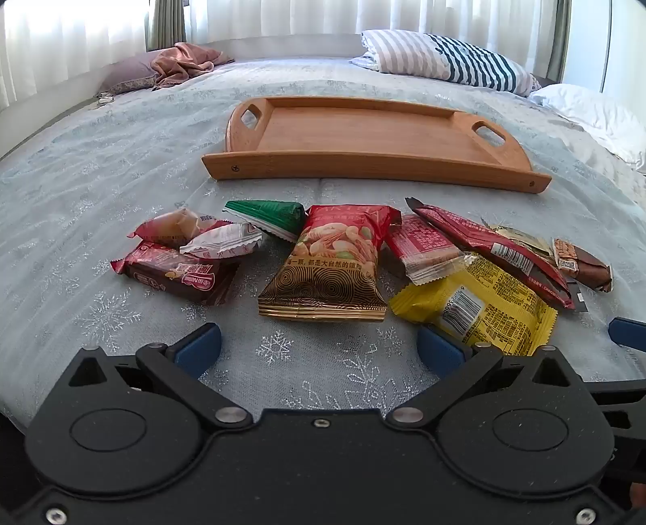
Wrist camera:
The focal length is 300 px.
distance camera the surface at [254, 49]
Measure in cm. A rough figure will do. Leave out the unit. 136
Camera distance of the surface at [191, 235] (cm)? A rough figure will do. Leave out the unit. 18
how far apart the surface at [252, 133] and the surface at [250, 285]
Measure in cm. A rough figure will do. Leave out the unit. 22
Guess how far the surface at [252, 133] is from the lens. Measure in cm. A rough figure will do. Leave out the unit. 32
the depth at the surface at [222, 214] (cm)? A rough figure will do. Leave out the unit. 23
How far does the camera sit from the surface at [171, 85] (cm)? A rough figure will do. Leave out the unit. 79
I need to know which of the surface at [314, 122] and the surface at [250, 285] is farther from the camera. surface at [314, 122]
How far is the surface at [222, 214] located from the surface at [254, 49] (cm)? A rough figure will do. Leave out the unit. 161
